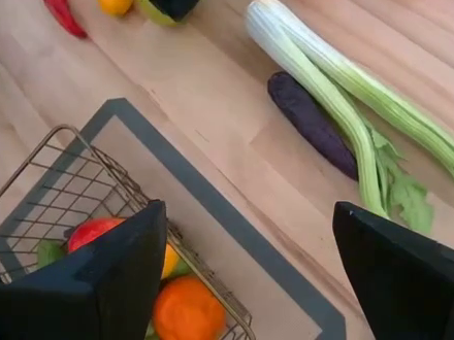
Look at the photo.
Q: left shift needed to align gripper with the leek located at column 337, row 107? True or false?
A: false
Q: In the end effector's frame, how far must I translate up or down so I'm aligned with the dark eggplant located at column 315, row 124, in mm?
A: Go 37 millimetres down.
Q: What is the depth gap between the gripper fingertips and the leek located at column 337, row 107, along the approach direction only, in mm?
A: Estimated 250 millimetres.
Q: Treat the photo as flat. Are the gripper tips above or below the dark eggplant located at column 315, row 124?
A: The gripper tips appear below the dark eggplant located at column 315, row 124 in the photo.
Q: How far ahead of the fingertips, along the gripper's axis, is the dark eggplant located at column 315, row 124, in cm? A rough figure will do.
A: 25 centimetres or so.
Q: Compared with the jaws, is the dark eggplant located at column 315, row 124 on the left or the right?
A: I'm going with right.
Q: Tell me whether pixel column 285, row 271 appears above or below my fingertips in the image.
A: In the image, pixel column 285, row 271 is below the fingertips.
